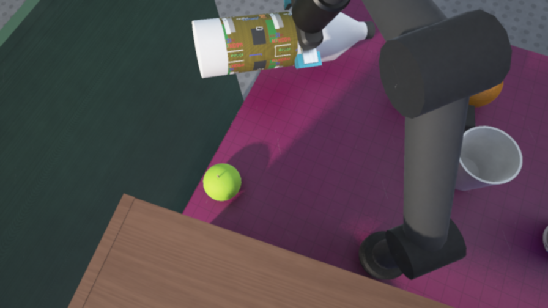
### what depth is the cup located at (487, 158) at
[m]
0.541 meters

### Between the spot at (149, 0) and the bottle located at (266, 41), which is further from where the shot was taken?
the spot at (149, 0)

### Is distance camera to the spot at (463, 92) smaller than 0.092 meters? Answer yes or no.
no

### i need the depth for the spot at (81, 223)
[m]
0.783 meters

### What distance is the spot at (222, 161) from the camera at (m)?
0.602 meters

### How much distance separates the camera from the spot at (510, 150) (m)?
0.498 meters

